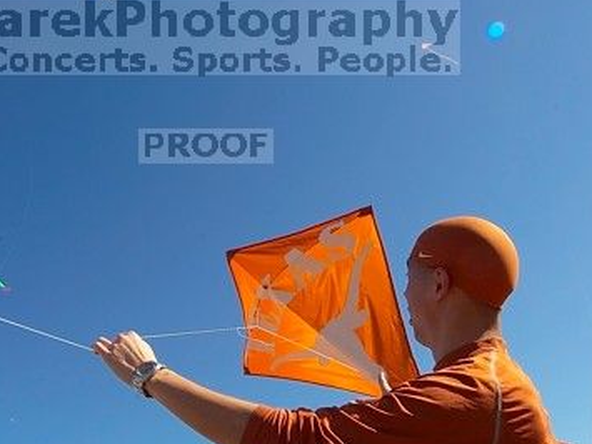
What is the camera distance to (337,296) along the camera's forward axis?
627 centimetres

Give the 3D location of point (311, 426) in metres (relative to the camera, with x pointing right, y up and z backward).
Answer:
(0.03, -0.44, -1.51)

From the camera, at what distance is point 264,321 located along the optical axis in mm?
6370

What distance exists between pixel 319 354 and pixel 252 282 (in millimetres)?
1116

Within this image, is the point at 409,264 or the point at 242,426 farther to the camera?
the point at 409,264

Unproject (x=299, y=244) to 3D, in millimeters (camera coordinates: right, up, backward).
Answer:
(25, -219, -6722)

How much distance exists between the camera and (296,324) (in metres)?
6.22

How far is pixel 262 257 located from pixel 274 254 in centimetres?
12

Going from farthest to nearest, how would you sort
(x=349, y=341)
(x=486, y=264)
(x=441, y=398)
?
(x=349, y=341)
(x=486, y=264)
(x=441, y=398)

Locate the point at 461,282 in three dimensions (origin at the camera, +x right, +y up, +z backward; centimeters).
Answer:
(42, -16, -189)

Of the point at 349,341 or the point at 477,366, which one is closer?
the point at 477,366

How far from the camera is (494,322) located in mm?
1901

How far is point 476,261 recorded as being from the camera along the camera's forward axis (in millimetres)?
1870

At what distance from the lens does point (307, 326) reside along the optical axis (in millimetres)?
6278

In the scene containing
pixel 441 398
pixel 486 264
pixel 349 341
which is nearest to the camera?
pixel 441 398

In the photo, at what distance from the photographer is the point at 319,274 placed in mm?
6507

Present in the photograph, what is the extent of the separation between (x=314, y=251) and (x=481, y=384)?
506 cm

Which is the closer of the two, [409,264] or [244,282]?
[409,264]

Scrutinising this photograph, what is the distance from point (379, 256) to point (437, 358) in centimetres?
453

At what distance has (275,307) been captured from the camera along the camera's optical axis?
638cm

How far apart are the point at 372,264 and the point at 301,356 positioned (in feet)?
3.50

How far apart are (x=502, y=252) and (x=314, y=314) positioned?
178 inches

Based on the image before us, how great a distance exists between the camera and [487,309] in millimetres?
1897
